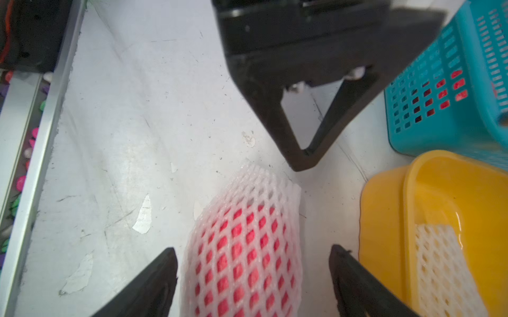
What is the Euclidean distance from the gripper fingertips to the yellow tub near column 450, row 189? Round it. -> approx. 26 cm
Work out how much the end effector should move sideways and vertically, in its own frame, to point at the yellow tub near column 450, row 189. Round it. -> right by 24 cm / down by 4 cm
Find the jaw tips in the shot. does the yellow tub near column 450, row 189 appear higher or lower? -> higher
